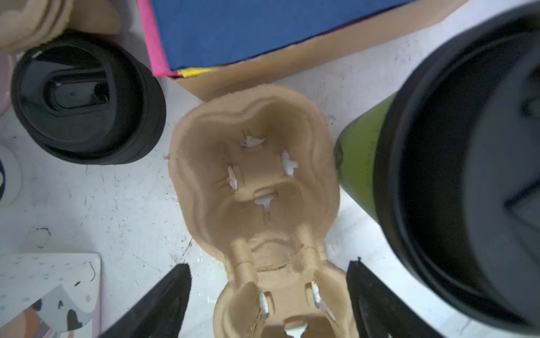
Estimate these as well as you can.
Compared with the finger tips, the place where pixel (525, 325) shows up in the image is lower.
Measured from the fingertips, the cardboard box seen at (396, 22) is 165 mm away.
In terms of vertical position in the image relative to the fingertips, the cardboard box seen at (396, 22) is further up.
